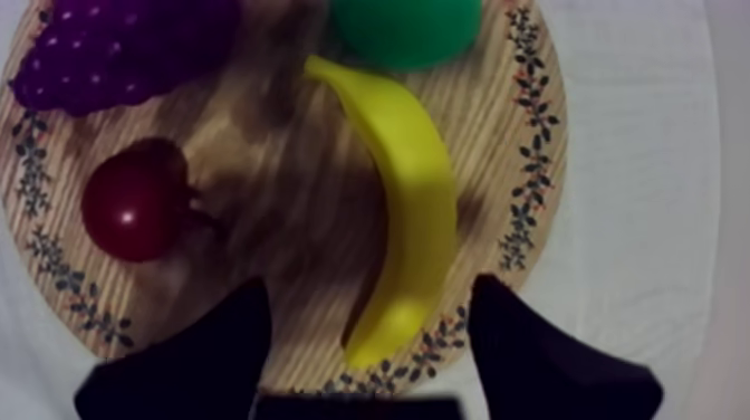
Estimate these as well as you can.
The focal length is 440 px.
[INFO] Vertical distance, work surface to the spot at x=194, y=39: 37 millimetres
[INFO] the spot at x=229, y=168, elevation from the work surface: 0 millimetres
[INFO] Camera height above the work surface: 206 millimetres
